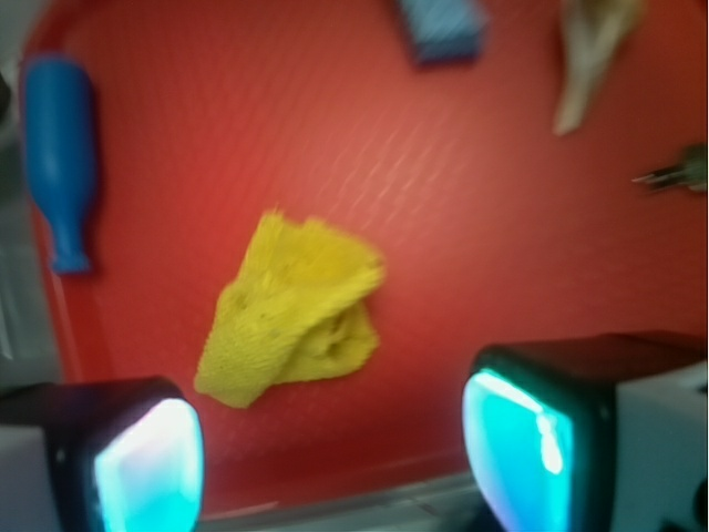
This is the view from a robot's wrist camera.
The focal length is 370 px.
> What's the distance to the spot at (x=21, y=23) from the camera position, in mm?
About 172 millimeters from the camera.
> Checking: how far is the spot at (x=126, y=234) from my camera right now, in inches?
Close to 6.6 inches.
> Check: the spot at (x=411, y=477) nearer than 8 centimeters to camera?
No.
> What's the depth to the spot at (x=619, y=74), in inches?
The spot at (x=619, y=74) sits about 5.7 inches away.
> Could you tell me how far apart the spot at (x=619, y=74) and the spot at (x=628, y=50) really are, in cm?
The distance is about 1.4 centimeters.
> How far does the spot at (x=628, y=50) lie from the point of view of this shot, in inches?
I'd estimate 5.7 inches.
